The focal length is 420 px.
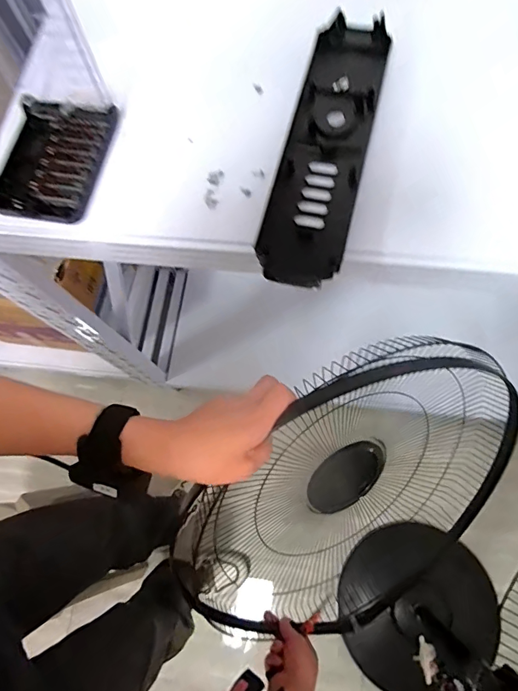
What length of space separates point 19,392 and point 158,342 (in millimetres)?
880

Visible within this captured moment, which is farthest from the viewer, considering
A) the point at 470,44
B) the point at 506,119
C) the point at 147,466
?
the point at 506,119

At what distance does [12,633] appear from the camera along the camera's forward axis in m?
0.607

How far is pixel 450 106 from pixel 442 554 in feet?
3.505

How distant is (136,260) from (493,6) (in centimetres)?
65.6

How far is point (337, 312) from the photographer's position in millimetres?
1178

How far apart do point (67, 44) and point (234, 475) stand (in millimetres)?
472

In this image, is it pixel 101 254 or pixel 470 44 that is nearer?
pixel 101 254

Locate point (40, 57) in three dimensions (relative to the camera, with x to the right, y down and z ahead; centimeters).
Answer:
(-26.6, -35.1, 52.3)

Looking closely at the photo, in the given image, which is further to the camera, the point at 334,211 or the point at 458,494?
the point at 458,494

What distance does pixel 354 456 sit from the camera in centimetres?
58.0

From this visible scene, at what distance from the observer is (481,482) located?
2.232 ft

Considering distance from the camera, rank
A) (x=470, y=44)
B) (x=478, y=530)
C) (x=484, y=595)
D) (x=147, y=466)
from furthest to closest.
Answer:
(x=478, y=530)
(x=484, y=595)
(x=470, y=44)
(x=147, y=466)

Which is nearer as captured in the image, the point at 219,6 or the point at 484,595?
the point at 219,6

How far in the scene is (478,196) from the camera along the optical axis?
2.695 ft

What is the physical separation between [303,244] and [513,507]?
40.62 inches

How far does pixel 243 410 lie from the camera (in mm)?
389

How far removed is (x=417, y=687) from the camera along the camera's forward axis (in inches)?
40.33

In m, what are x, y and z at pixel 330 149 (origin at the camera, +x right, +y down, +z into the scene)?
(0.082, -0.223, 0.479)

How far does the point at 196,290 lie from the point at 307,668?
0.961 meters

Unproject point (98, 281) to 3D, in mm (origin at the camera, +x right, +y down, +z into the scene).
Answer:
(-404, -160, 1080)

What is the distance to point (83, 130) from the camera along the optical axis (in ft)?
1.618

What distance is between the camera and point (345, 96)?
50.5cm
